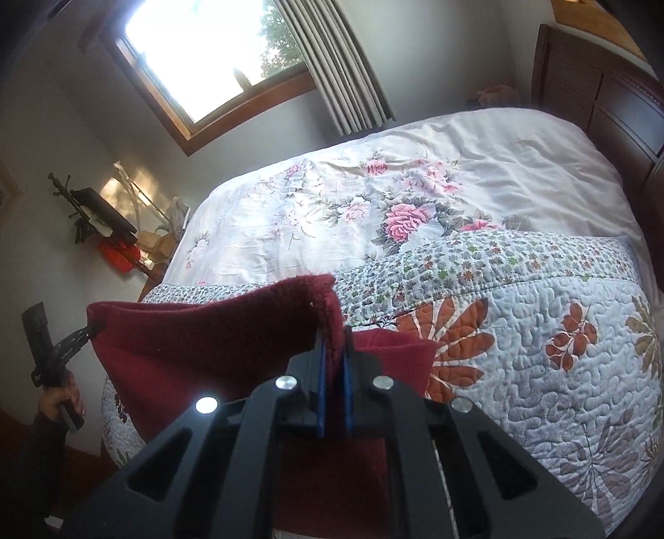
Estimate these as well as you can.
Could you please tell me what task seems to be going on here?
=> Handling or folding a cloth
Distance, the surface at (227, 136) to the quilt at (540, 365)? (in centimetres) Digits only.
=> 223.6
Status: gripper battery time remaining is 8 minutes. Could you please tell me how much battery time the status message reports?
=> 8 minutes
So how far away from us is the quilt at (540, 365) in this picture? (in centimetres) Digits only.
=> 21.4
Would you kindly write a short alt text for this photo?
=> Two grippers hold up a piece of fabric in a bedroom with floral bedding.
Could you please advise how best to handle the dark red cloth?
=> Grip its edges gently and keep it taut.
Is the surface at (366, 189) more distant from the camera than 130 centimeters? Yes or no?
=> No
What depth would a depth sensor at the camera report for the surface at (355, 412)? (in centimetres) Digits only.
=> 6.6
